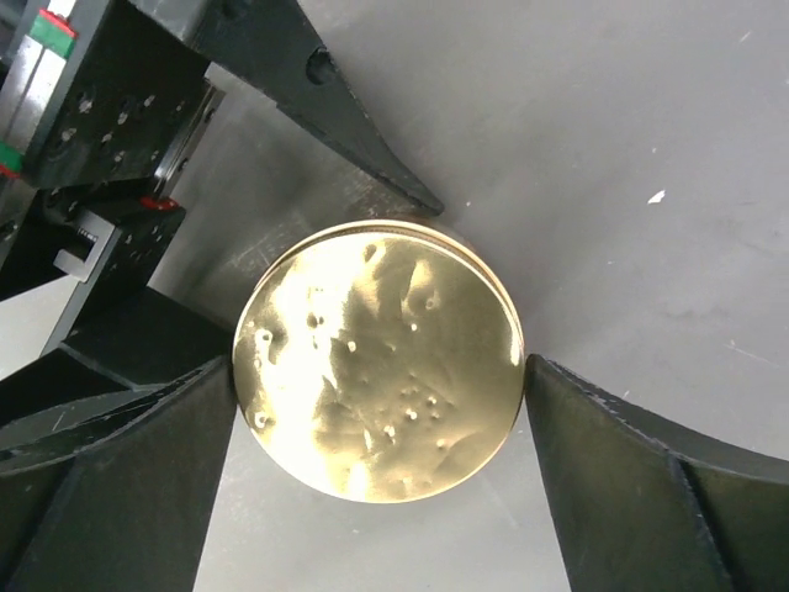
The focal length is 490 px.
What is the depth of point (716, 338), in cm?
18.5
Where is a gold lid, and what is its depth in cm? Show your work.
Pixel: (379, 358)
Endpoints: (233, 361), (524, 361)
Span in pixels = 524 - 233 = 291 px
Actual span: about 8.0 cm
Distance from the camera = focal length * actual span / span in pixels = 490 * 8.0 / 291 = 13.5 cm
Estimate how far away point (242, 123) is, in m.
0.188
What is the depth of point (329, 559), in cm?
22.7
